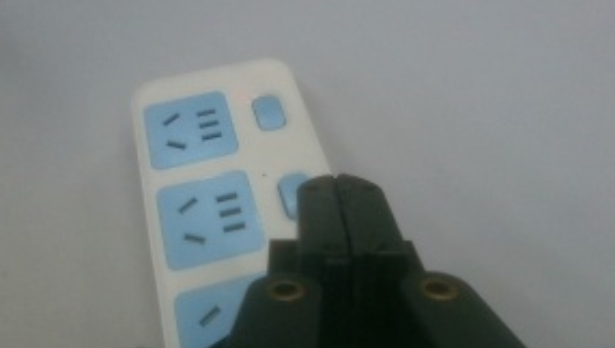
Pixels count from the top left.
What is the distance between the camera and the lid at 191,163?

I don't see any lid in this image.

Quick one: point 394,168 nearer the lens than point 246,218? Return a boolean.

False

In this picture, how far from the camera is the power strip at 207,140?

Around 18.4 cm.

